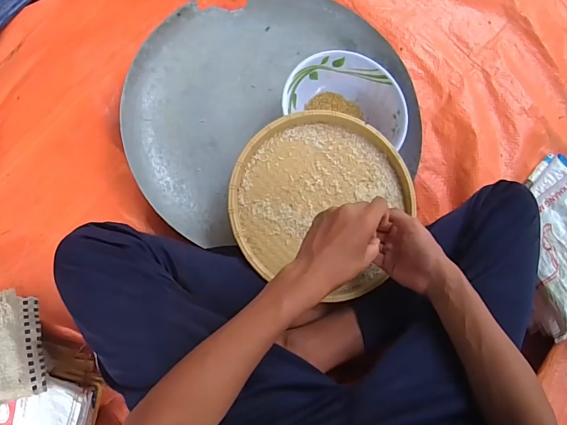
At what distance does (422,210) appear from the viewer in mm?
715

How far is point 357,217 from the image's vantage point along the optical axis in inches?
18.06

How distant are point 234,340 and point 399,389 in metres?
0.191

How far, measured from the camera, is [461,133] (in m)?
0.720

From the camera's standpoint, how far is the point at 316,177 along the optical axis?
63.0 centimetres

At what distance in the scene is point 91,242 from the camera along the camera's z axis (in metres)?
0.478

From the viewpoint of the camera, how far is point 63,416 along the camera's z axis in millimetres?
512

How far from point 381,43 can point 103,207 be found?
21.95 inches

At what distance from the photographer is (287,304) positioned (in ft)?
1.411

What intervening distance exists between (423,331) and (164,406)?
0.327 m

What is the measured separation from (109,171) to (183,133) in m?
0.140

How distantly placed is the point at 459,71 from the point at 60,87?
2.459 ft

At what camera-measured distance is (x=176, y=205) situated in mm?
656

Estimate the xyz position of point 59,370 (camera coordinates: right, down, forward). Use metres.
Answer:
(-0.345, 0.250, 0.577)

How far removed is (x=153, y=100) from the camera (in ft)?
2.235

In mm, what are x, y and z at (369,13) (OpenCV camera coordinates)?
(186, -377, 752)

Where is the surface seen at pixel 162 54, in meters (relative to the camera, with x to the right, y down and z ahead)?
(-0.193, -0.277, 0.689)
